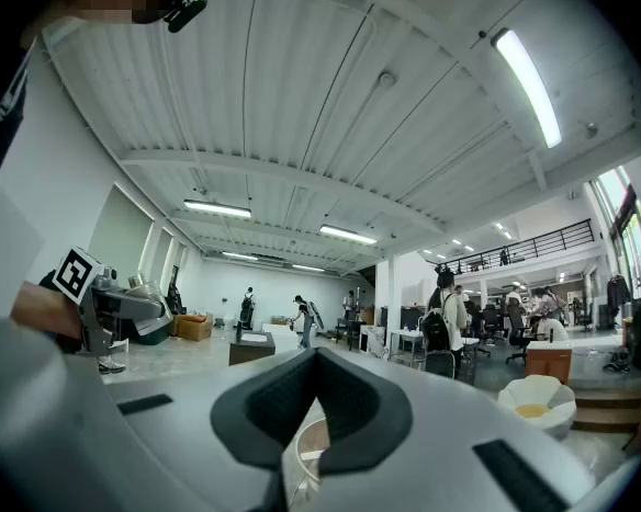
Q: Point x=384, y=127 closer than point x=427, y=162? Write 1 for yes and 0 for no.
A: 1
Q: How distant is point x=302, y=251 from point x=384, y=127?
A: 14.3ft
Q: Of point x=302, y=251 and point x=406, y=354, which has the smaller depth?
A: Point x=406, y=354
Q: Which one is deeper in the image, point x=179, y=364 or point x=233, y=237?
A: Point x=233, y=237
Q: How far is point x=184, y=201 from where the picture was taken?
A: 7.5ft
